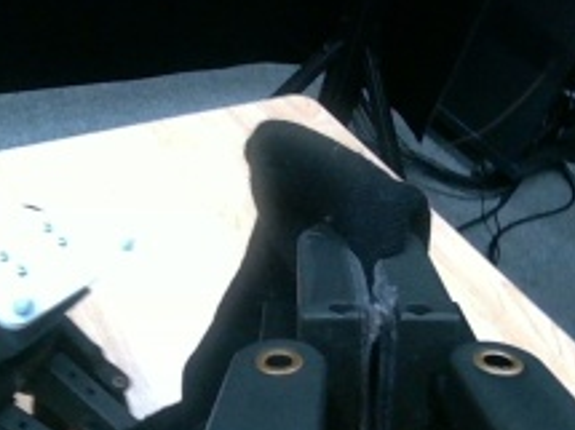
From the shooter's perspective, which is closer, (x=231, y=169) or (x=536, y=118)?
(x=231, y=169)

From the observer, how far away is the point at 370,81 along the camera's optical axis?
156.2cm

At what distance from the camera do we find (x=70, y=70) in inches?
54.85

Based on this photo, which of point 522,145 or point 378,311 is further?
point 522,145

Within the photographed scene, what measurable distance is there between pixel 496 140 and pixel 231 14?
31.08 inches

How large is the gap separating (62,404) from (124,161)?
336 mm

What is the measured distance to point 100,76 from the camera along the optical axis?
1.442m

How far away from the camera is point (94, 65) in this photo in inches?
55.73

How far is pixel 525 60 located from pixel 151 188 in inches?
48.34

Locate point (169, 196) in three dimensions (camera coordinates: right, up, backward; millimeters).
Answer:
(-103, 16, -512)

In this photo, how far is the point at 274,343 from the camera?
0.075m

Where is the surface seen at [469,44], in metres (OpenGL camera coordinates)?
(0.437, 0.410, -1.411)

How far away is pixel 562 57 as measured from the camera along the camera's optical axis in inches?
54.68

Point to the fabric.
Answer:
(332, 193)

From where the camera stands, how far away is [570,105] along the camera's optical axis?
1.671 m

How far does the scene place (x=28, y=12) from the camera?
125.1 centimetres

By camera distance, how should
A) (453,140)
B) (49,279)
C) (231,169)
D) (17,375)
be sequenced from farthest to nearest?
1. (453,140)
2. (231,169)
3. (17,375)
4. (49,279)

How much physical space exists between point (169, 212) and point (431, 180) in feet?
4.286
